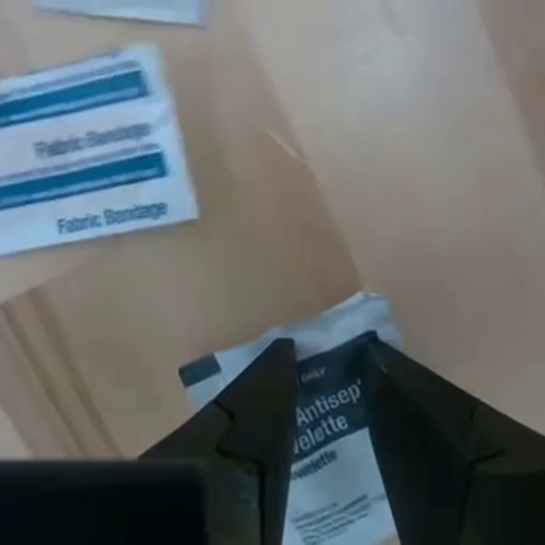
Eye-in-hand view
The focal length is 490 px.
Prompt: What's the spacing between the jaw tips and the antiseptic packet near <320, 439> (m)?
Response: 0.019 metres

